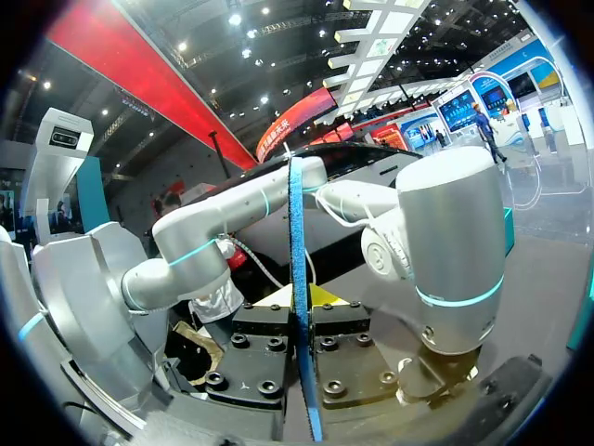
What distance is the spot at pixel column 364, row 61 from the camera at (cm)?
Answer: 490.1
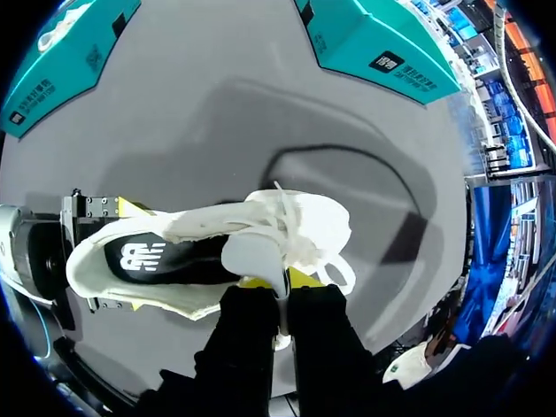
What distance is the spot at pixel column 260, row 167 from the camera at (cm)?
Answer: 22.9
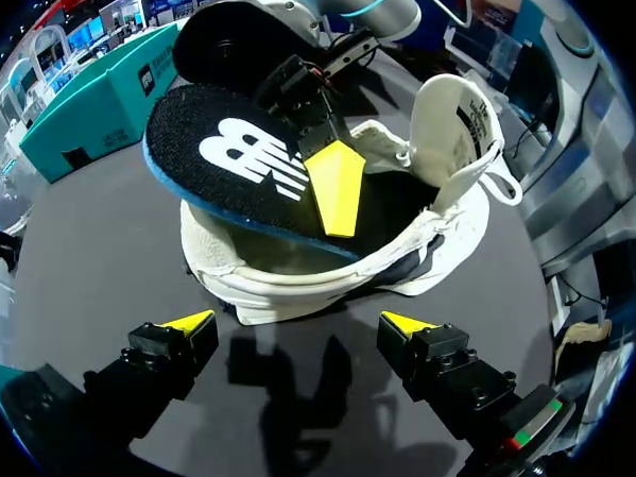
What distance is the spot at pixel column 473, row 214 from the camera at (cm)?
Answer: 17.9
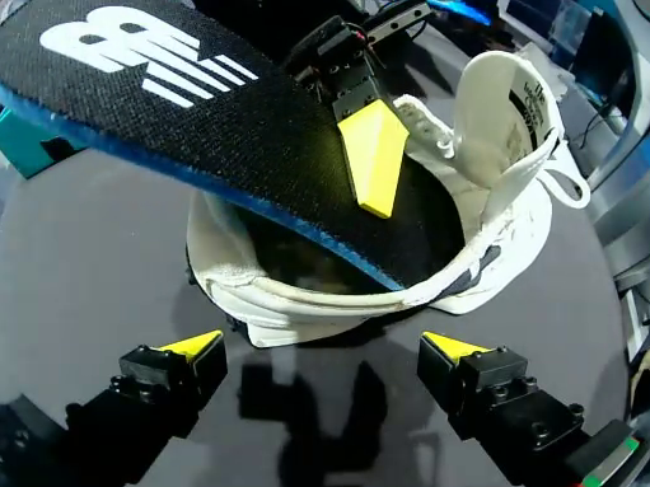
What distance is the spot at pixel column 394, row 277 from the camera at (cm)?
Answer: 9.6
